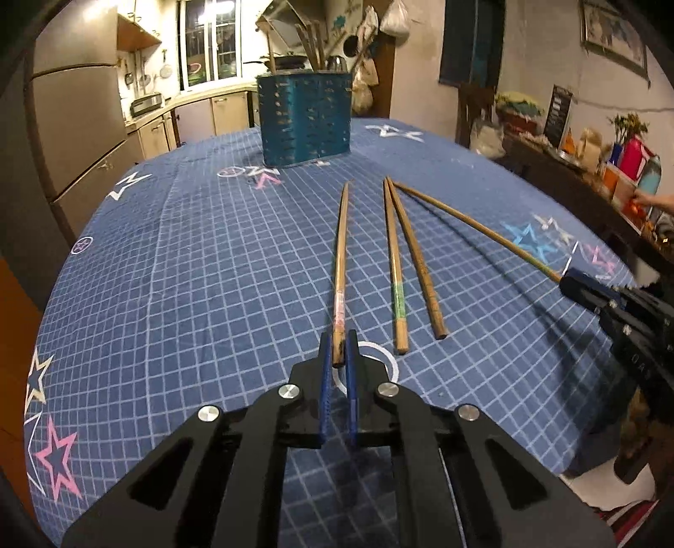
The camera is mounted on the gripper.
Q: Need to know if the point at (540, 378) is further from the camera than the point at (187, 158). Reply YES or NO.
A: NO
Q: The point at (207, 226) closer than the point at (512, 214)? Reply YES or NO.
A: YES
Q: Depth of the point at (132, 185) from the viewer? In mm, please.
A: 348
